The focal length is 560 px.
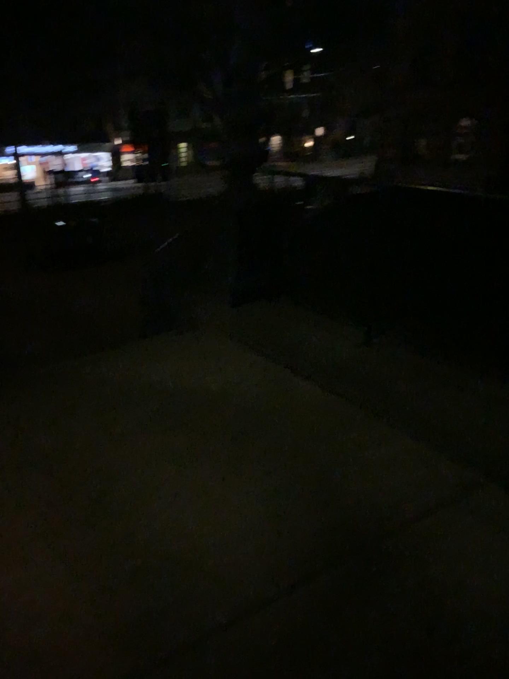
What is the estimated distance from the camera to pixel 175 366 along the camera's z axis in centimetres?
380

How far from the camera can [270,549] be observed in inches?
84.2

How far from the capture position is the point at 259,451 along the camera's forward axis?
2.79m

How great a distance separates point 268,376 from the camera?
360 centimetres

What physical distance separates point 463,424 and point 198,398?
148 centimetres

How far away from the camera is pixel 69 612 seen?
1.87 m

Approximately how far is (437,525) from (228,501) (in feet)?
2.81

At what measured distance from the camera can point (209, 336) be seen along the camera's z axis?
14.0 ft

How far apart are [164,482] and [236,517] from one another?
0.41 meters

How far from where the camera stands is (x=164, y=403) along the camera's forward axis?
3.29 meters

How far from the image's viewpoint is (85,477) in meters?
2.58

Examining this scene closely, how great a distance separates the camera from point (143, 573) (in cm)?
203

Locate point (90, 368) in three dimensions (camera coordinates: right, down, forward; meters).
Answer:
(-1.10, 0.25, 3.80)

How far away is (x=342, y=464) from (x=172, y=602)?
107 cm

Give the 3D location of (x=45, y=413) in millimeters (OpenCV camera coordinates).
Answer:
(-1170, 459, 3172)

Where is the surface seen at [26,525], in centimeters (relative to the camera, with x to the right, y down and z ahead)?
(-91, 78, 227)
